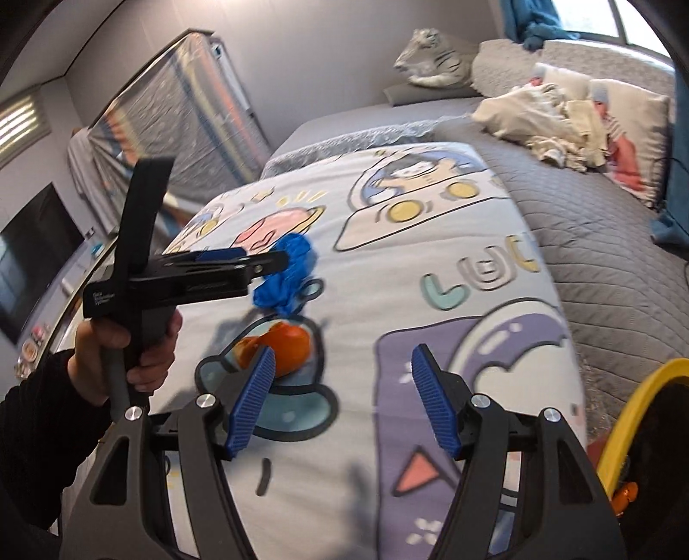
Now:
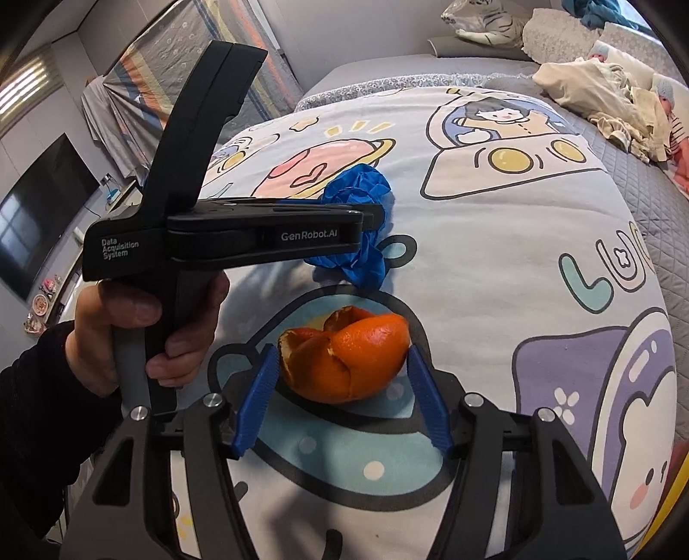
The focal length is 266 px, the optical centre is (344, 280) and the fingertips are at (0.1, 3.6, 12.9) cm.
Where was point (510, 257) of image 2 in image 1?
[386, 283]
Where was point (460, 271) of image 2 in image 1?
[349, 297]
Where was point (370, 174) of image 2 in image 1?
[294, 240]
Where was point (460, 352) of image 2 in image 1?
[341, 344]
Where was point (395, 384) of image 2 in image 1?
[303, 367]
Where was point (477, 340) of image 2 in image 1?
[354, 336]
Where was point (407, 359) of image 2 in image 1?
[311, 352]
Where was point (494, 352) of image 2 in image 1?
[364, 343]
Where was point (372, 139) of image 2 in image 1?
[310, 207]
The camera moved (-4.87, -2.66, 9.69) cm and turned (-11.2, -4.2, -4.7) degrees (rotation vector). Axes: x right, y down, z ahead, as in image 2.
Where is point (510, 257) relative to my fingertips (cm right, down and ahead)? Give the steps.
Same point in image 1: (386, 283)
Lens distortion: too large to triangulate
Depth ≈ 14.6 cm
Right of the camera ≈ 10.7 cm
Down from the camera ≈ -1.5 cm
From the fingertips = (right, down, depth) - fingertips = (10.7, -1.5, 14.6) - (0.1, 3.6, 12.9) = (10.6, -5.1, 1.7) cm
Would the fingertips close on that exact spot? no
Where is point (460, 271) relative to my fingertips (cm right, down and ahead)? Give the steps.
Same point in image 1: (349, 297)
Lens distortion: too large to triangulate
Depth ≈ 15.5 cm
Right of the camera ≈ 7.3 cm
Down from the camera ≈ -0.5 cm
From the fingertips = (right, down, depth) - fingertips = (7.3, -0.5, 15.5) - (0.1, 3.6, 12.9) = (7.2, -4.1, 2.6) cm
Would the fingertips close on that exact spot? no
